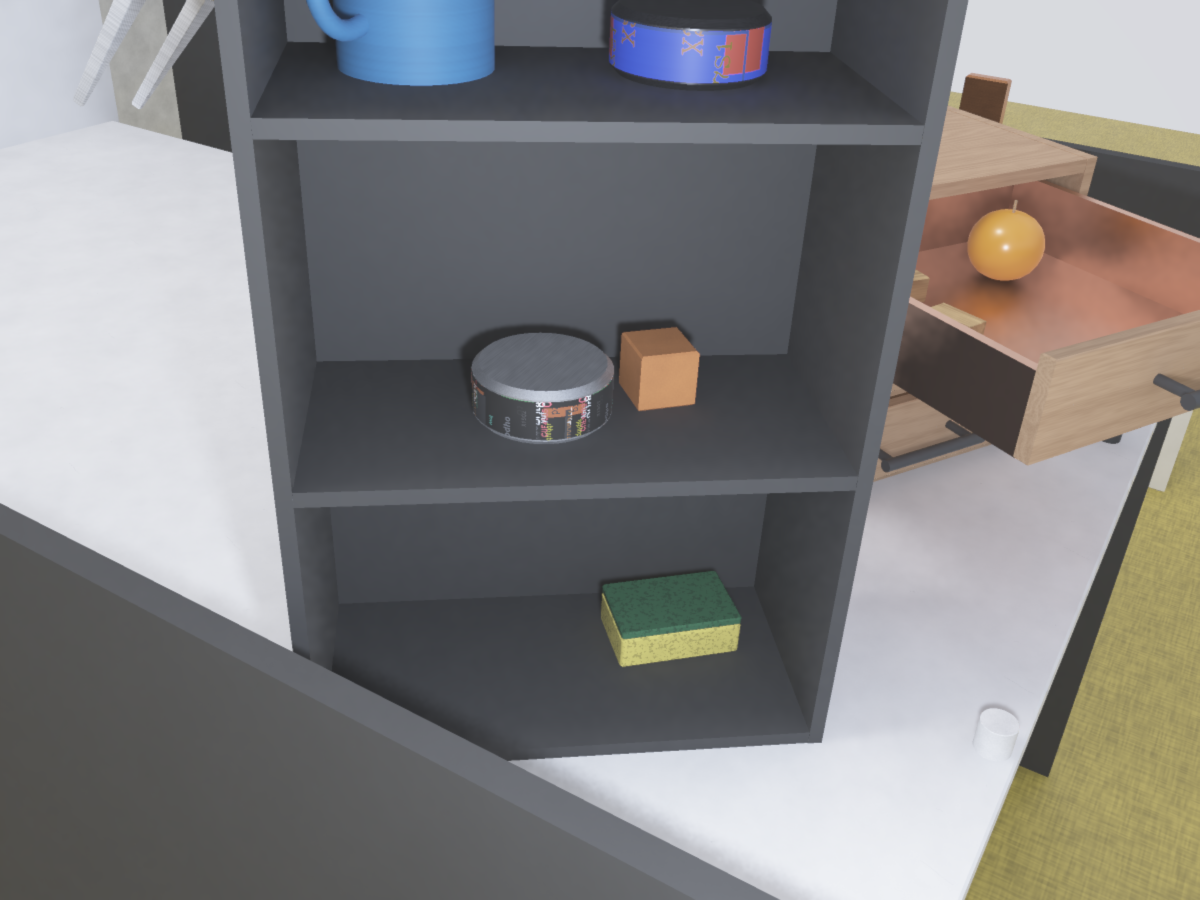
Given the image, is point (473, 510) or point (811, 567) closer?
point (811, 567)

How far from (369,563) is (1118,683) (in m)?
1.449

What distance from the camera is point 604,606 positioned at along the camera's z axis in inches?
32.94

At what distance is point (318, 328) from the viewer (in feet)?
2.429

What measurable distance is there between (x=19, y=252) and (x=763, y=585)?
1056mm

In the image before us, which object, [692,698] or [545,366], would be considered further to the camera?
[692,698]

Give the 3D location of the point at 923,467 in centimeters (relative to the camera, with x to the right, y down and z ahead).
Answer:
(30.1, 1.6, 107.8)

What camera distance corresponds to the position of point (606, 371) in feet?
2.239

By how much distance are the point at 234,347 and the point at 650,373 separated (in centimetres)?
67.3

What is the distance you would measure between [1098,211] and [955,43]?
506 millimetres

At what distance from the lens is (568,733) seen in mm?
753

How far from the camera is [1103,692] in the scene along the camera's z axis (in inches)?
72.11

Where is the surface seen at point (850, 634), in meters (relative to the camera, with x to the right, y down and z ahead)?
(0.187, 0.138, 0.866)

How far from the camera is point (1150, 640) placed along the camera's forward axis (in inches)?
76.67

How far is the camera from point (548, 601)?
2.849 feet

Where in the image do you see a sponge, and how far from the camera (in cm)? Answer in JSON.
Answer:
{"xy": [669, 618], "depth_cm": 80.8}

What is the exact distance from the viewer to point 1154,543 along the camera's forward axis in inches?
86.43

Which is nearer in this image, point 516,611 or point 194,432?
point 516,611
